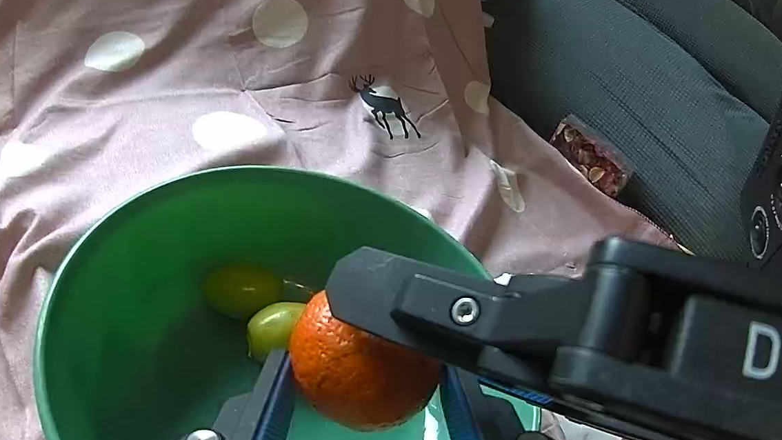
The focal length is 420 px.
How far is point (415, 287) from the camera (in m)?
0.081
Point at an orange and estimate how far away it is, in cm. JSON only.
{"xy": [355, 378], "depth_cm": 9.8}
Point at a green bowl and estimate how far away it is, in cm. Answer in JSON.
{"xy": [136, 365], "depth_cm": 18.1}
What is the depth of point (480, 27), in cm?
54.7
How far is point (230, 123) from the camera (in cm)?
36.0
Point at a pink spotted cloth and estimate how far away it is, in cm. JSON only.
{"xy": [63, 67], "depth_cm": 31.0}
